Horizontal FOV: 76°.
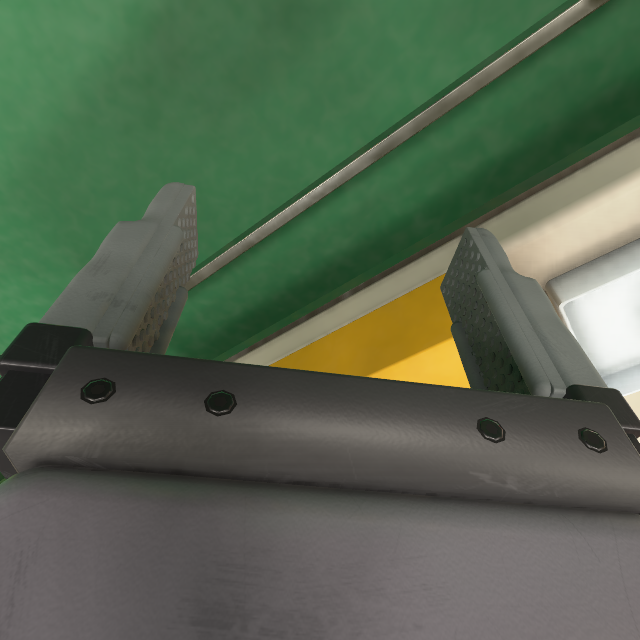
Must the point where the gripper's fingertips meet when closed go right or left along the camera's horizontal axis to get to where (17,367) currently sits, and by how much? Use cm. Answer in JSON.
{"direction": "left", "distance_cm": 5.6}

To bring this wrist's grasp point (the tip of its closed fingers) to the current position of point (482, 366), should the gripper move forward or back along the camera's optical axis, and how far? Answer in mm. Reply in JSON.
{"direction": "back", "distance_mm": 29}

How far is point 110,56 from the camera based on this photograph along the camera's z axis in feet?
2.997

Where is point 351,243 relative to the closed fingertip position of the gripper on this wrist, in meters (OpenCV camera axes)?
(0.091, -0.200, 1.072)

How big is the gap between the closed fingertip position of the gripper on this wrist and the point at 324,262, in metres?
1.127

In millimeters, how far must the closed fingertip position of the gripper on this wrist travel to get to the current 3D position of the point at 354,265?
1138

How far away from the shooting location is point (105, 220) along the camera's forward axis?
1.179 m

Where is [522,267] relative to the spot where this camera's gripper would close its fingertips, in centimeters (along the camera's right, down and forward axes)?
(15.7, -1.2, 17.3)

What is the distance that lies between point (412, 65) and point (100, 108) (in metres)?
0.743

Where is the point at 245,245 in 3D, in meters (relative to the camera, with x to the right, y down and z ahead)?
(-0.174, -0.174, 0.955)

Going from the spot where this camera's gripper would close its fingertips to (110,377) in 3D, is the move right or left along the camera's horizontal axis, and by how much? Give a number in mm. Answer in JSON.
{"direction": "left", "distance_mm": 35}

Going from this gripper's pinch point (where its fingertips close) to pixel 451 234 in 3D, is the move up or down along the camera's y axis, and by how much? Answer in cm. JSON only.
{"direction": "up", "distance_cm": 4.5}

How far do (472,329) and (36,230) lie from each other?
141.4 centimetres

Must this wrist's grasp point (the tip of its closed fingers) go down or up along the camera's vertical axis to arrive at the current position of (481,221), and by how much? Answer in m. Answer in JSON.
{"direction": "up", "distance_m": 0.054}

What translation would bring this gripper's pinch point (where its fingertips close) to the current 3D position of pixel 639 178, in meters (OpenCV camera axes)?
(0.215, -0.067, 0.128)

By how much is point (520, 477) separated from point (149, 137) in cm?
117.4

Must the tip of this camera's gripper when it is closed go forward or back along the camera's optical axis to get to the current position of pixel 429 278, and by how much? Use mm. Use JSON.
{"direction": "forward", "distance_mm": 192}

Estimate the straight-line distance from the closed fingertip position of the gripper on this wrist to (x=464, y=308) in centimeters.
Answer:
5.4

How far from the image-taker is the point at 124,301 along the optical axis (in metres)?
0.090

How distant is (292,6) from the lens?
2.797 feet
